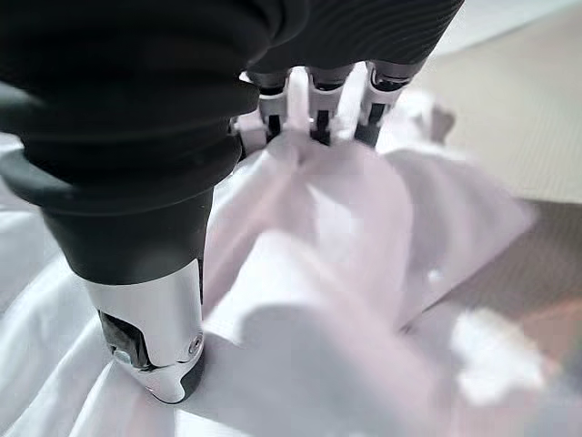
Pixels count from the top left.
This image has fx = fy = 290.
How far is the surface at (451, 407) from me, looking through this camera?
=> Close to 3.3 inches.
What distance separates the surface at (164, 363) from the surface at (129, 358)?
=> My estimate is 0.3 inches.
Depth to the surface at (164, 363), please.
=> Roughly 3.0 inches from the viewpoint.
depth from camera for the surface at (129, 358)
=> 2.8 inches from the camera.
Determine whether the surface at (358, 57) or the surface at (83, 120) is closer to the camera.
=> The surface at (83, 120), I think.
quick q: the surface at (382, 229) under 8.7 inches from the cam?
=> Yes
